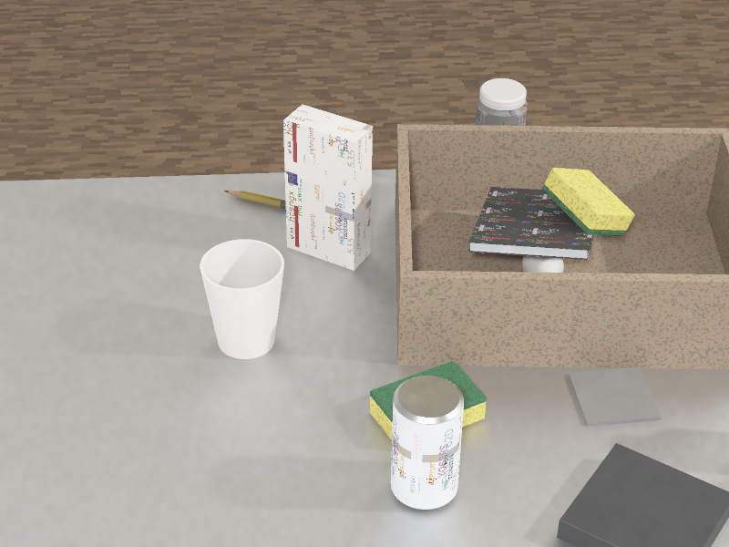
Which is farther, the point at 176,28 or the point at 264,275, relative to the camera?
the point at 176,28

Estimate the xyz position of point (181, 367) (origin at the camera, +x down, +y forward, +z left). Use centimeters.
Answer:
(10.2, 153.5, 19.7)

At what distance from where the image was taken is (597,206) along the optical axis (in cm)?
156.2

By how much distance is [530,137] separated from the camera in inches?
66.94

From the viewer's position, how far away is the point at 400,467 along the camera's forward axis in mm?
1351

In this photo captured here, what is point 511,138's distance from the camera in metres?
1.701

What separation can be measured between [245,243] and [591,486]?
1.495 ft

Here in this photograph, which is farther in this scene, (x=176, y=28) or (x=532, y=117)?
(x=176, y=28)

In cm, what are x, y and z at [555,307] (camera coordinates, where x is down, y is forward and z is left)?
(3.6, 149.1, -20.0)

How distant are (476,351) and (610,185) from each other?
0.339 m

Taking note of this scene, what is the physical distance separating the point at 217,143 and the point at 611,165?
6.222ft

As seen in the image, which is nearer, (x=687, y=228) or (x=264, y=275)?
(x=264, y=275)

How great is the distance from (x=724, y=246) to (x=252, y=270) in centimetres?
56.1

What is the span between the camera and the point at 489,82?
68.75 inches

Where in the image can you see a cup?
(243, 308)

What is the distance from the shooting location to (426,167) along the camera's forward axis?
5.669ft

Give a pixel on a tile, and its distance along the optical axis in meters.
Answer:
(614, 397), 1.499 meters

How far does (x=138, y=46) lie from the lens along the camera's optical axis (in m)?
3.875

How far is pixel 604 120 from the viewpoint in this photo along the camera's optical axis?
3.594 meters
